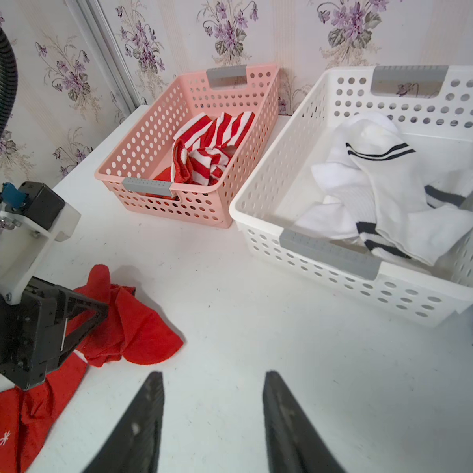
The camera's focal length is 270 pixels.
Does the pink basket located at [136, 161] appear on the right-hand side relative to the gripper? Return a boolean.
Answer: False
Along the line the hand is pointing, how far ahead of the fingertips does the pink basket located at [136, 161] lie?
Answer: 40.3cm.
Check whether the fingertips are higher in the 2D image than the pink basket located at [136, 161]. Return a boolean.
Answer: False.
